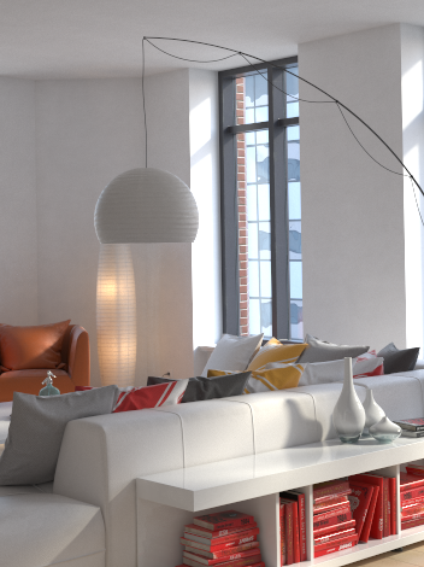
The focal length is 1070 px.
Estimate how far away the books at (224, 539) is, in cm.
445.8
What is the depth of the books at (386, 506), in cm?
502.7
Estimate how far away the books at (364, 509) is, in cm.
493.3
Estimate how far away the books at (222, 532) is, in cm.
446.0
